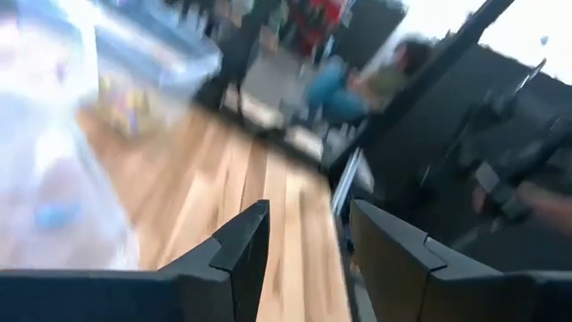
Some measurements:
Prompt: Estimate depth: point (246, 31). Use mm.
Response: 570

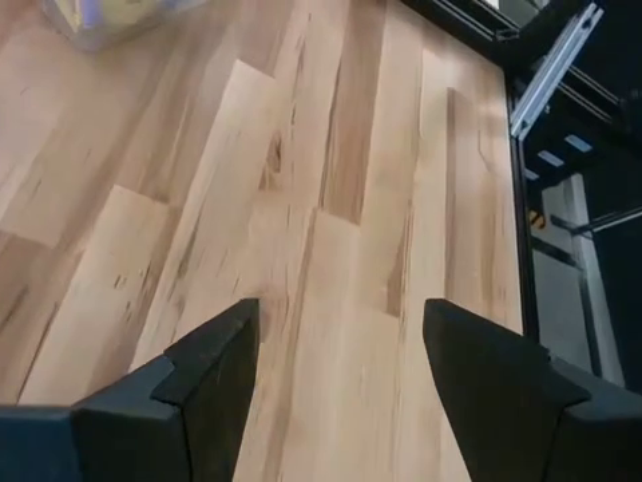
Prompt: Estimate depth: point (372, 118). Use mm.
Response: 399

